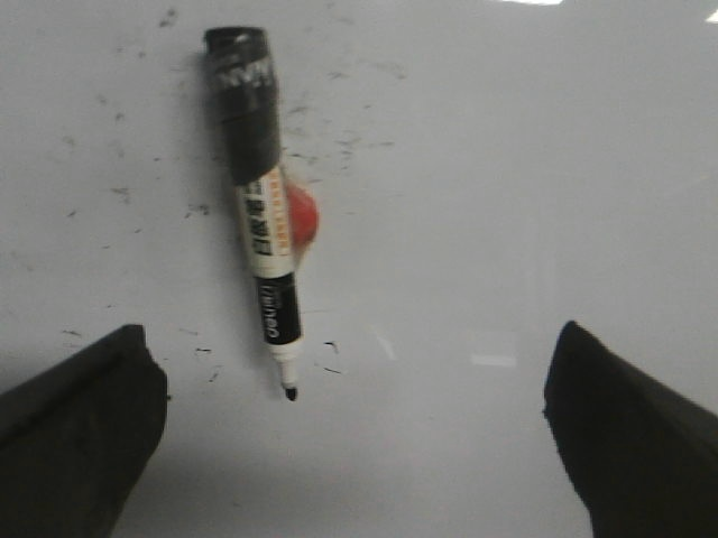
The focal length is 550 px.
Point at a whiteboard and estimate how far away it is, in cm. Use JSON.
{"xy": [507, 161], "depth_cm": 21.2}
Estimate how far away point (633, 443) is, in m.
0.079
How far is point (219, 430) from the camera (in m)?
0.256
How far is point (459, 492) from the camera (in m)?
0.281
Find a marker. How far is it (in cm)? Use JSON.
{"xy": [240, 58], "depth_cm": 16.5}
